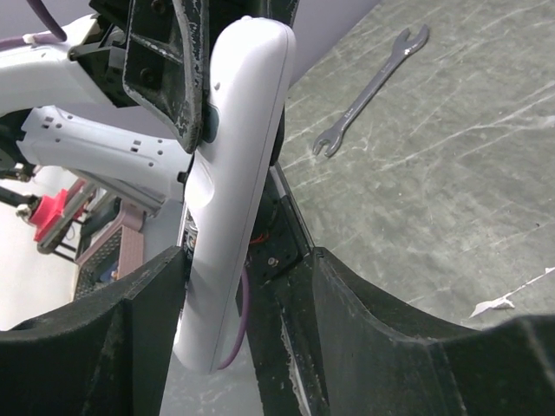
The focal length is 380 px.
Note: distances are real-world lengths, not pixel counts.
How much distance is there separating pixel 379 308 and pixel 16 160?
1.560 ft

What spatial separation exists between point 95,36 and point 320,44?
482 mm

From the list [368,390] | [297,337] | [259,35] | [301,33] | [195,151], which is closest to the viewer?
[368,390]

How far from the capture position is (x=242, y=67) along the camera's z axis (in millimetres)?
111

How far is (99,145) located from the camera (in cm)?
42.2

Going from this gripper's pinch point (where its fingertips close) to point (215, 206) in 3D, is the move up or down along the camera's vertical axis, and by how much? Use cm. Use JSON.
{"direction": "up", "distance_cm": 1.8}

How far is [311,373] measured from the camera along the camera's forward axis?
38.4 centimetres

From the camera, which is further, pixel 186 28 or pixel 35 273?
pixel 35 273

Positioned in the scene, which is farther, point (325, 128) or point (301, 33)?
point (301, 33)

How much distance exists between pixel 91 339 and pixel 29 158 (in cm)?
45.1

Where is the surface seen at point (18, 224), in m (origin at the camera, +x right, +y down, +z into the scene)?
(-2.003, 0.124, 2.797)

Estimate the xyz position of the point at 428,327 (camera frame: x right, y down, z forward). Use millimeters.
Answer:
(28, 22, 70)

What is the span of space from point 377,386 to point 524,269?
304 millimetres

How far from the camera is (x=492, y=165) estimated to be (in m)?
0.368

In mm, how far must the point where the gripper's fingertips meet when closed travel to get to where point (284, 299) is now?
320

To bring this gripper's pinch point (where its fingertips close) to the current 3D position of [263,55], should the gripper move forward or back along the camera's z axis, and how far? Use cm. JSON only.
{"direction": "back", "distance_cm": 3.9}

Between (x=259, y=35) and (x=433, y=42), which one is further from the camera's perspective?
(x=433, y=42)

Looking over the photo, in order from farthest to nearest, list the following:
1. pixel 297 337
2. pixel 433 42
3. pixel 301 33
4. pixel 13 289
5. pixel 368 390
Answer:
pixel 13 289
pixel 301 33
pixel 433 42
pixel 297 337
pixel 368 390

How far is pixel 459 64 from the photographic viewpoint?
0.453 meters

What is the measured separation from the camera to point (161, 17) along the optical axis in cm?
16.2

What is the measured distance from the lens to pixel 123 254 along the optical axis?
71.6cm

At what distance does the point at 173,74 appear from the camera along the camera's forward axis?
0.513 ft

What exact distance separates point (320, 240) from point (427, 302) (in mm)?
153

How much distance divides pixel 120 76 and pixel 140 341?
250 mm

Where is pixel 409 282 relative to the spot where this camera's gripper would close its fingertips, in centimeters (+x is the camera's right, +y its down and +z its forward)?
(13.9, 5.4, 21.7)

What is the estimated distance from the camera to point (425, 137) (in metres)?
0.435

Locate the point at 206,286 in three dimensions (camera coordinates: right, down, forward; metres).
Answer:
(-0.027, 0.029, 0.141)
